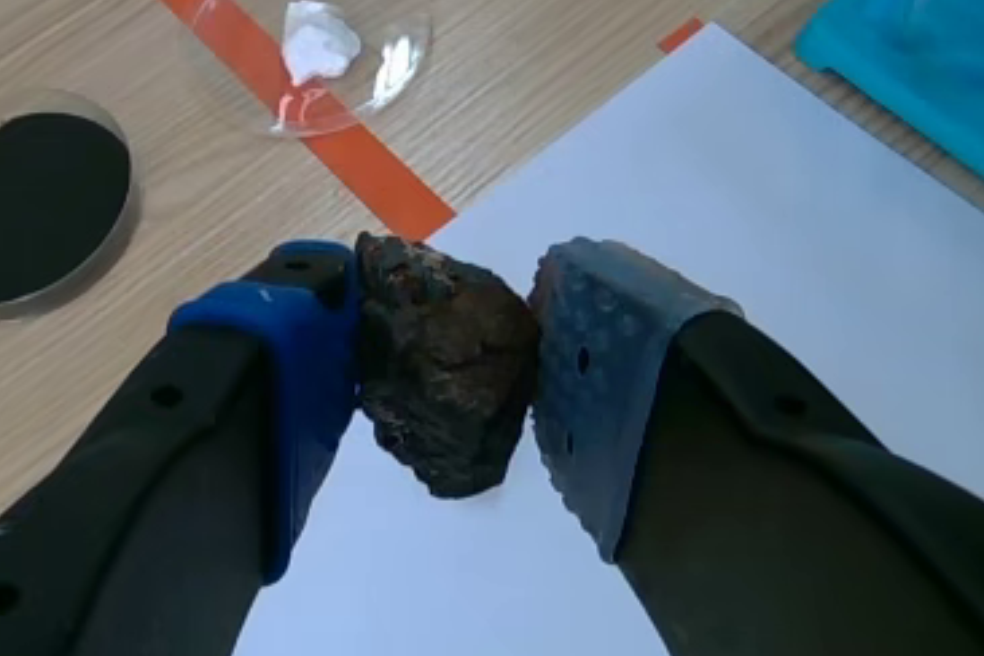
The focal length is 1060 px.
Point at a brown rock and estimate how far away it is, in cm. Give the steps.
Position in the image: (442, 412)
Opposite edges: (360, 367), (535, 364)
Size in pixels = sqrt((535 - 360)^2 + (367 - 364)^2) = 175 px
Physical size: about 2.3 cm
Depth = focal length * physical size / size in pixels = 1060 * 2.3 / 175 = 13.9 cm
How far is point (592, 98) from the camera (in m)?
0.358
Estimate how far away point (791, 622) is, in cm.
9.4
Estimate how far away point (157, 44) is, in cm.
39.5
